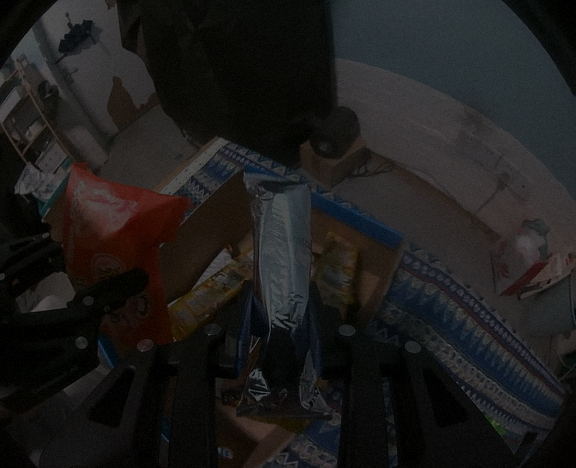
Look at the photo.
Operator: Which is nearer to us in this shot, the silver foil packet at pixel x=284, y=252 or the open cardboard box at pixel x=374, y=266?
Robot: the silver foil packet
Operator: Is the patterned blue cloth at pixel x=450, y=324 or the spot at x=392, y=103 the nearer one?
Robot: the patterned blue cloth at pixel x=450, y=324
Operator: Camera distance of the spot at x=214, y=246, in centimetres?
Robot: 30.7 cm
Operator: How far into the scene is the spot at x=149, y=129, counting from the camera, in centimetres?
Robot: 149.8 cm
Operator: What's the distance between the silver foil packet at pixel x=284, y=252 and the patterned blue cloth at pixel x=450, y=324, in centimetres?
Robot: 27.3 cm
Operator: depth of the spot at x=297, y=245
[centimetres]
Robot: 10.9 cm
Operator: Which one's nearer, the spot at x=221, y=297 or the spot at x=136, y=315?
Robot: the spot at x=136, y=315
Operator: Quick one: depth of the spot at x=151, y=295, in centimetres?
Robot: 13.0 cm
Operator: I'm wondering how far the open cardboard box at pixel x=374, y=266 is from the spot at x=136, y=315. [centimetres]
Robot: 25.8 cm
